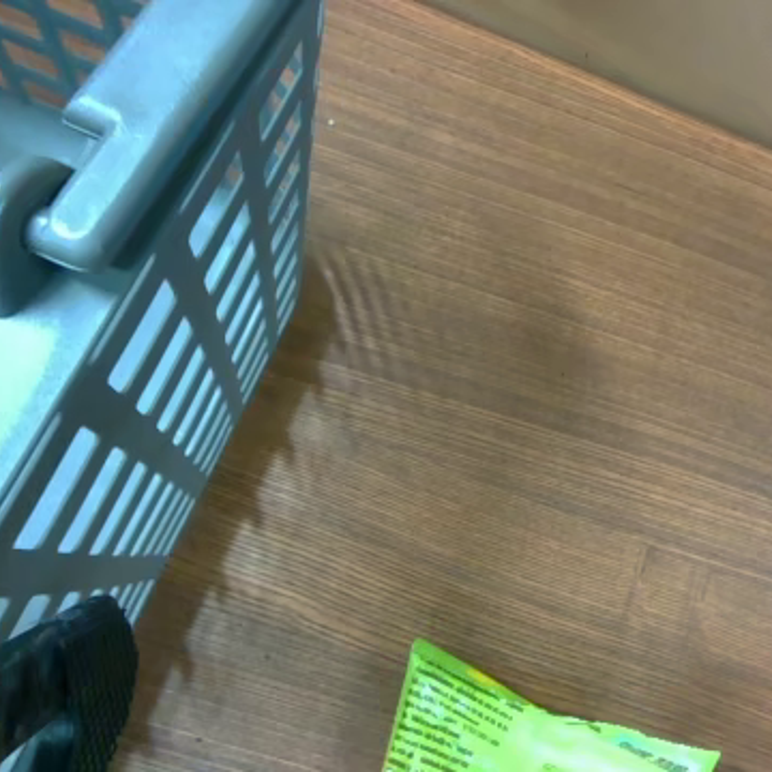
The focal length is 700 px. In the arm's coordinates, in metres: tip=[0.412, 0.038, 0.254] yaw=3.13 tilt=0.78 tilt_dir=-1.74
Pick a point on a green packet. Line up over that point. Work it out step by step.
Green packet: pixel (466, 728)
Where the gripper would land: (395, 618)
Gap right in the image ≈ 0.033 m
Gap up in the image ≈ -0.047 m
Image right, in the arm's axes = (cos(yaw), sin(yaw)) = (cos(3.13), sin(3.13)) = (-1.000, 0.012)
Image up, in the arm's axes = (-sin(yaw), cos(yaw)) = (-0.012, -1.000)
Move = gap right × image right + gap up × image up = 0.033 × (-1.000, 0.012) + (-0.047) × (-0.012, -1.000) = (-0.032, 0.047) m
Target = tip + move = (0.412, 0.038) + (-0.032, 0.047) = (0.380, 0.085) m
Length of the move = √((-0.032)² + 0.047²) = 0.057 m
Lined up already (within 0.02 m)? 0.057 ≥ 0.02, so no
